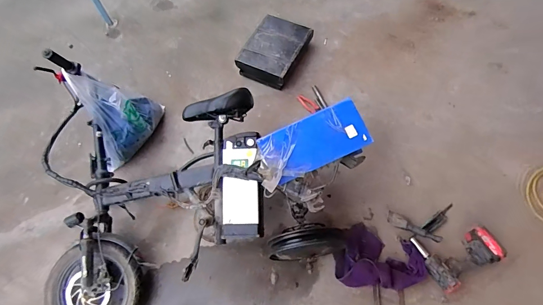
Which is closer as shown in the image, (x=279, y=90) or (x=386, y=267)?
(x=386, y=267)

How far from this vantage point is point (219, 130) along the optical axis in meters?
1.155

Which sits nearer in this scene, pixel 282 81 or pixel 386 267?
pixel 386 267

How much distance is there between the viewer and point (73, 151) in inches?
54.61

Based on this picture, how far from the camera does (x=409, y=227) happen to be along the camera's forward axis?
46.90 inches

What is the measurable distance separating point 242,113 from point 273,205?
390 millimetres

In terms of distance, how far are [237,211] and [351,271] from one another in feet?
1.451

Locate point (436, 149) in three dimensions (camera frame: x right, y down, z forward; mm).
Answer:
(657, -12, 1297)

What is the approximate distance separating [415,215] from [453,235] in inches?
5.51

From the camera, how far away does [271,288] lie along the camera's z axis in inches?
45.75

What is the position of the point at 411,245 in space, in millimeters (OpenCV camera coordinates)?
(491, 326, 1158)

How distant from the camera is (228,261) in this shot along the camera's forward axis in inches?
47.27

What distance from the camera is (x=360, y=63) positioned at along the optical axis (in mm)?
1464

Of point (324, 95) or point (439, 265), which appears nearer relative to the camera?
point (439, 265)

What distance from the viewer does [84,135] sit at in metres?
1.415

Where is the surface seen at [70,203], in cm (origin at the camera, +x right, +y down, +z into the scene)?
(-79.4, 20.2, 129.3)

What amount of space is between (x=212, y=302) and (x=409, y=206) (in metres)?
0.790

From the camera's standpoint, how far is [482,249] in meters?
1.089

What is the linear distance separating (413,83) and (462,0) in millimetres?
485

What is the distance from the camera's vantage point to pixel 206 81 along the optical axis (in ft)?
5.075

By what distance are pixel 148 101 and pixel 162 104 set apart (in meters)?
0.089
